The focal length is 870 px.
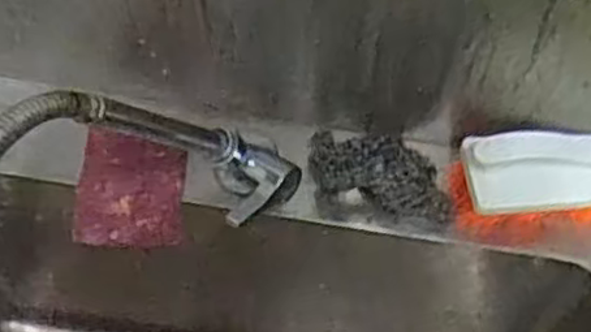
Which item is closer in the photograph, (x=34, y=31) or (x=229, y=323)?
(x=34, y=31)

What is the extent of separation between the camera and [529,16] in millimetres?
545

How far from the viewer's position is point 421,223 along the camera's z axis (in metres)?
0.62

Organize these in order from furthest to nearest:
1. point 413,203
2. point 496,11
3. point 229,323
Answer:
point 229,323 → point 413,203 → point 496,11

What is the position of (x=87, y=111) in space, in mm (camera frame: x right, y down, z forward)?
(-108, -29, 453)

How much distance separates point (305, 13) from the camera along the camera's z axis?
57.2 cm

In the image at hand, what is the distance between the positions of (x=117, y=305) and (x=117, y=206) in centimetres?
26.6

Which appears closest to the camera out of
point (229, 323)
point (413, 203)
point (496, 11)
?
point (496, 11)

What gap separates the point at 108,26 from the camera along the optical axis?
60.7 centimetres

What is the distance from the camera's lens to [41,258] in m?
0.80

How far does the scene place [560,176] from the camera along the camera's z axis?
1.971ft

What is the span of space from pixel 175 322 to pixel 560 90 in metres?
0.46

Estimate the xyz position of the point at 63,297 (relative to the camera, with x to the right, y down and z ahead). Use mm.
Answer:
(-225, 127, 834)

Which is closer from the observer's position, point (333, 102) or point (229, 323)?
point (333, 102)

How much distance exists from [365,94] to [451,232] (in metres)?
0.12

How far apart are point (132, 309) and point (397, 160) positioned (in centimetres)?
35.6

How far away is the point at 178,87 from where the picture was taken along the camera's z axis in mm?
662

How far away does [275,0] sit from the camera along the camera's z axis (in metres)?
0.56

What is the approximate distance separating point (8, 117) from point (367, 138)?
0.987 feet

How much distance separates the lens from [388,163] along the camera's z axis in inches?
25.52

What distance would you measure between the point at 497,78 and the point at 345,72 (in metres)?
0.10

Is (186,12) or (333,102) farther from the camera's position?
(333,102)

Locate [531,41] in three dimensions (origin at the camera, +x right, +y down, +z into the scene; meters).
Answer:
(0.152, -0.080, 0.563)
